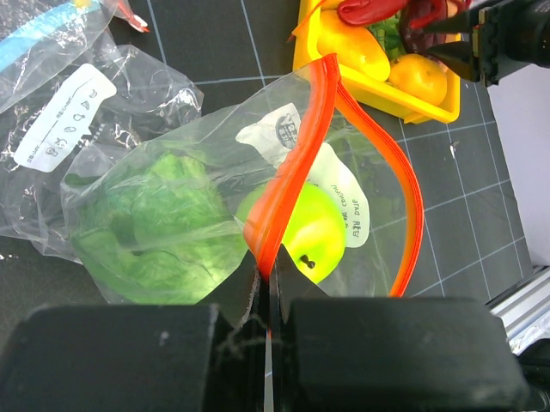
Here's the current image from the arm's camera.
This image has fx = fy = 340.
Input: Find the depth of point (452,279).
A) 21 centimeters B) 13 centimeters C) 33 centimeters D) 51 centimeters
Output: D)
Input: What's farther from the viewpoint: point (19,233) or point (530,354)?
A) point (530,354) B) point (19,233)
Output: A)
Input: please estimate depth for point (486,30)
A) 22 centimeters B) 33 centimeters
Output: B)
Input: How far off is point (88,281) from whoever took this picture?
A) 30 centimeters B) 64 centimeters C) 138 centimeters
Output: A)
